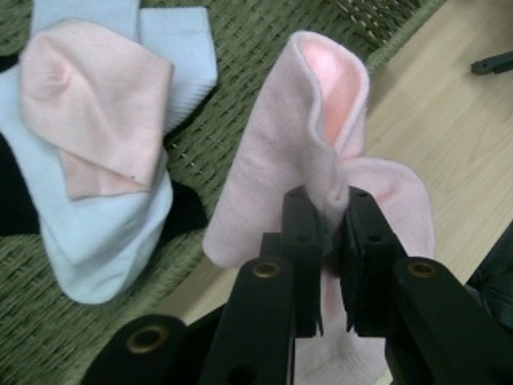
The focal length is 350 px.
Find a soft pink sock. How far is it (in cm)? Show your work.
Position in the image: (95, 100)
Edges: (78, 195), (101, 25)
Span in pixels = √((101 - 78)² + (195 - 25)²) = 172 px
Physical span ≈ 10.4 cm
Distance from the camera = focal length · physical span / span in pixels = 350 · 10.4 / 172 = 21.2 cm
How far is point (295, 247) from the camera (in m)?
0.077
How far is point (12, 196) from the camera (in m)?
0.219
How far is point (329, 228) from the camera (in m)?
0.099
